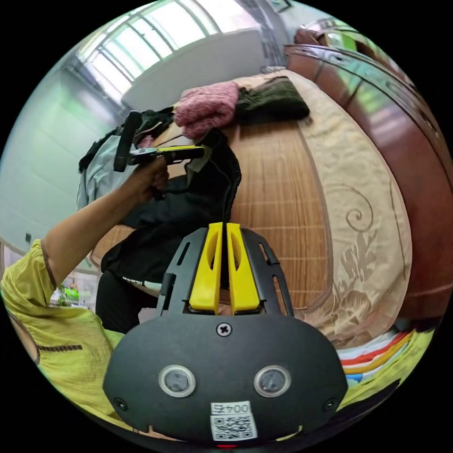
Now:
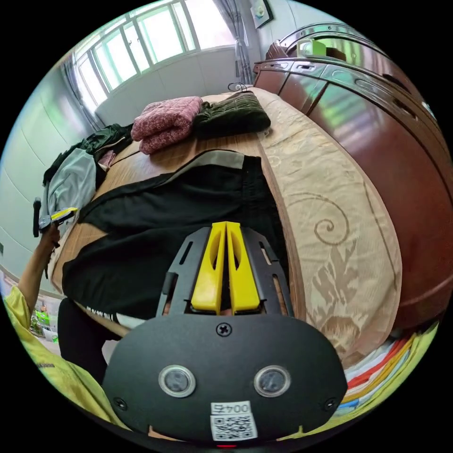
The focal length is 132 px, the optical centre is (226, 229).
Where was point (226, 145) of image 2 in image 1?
[268, 132]
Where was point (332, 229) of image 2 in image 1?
[360, 218]
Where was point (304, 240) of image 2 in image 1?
[337, 224]
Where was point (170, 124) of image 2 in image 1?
[213, 111]
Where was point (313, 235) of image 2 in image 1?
[345, 221]
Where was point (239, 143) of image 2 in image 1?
[281, 131]
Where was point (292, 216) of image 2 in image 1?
[329, 203]
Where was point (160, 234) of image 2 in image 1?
[218, 211]
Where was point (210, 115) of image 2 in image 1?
[252, 102]
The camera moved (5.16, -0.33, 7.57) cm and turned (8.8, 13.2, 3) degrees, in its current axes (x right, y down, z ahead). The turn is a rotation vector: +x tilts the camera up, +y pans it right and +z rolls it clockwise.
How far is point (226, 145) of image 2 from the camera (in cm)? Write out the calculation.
Match in image 1: (268, 132)
Lens distortion: too large to triangulate
Depth ≈ 49.5 cm
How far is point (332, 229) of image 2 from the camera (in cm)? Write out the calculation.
Match in image 1: (360, 218)
Lens distortion: too large to triangulate
Depth ≈ 23.1 cm
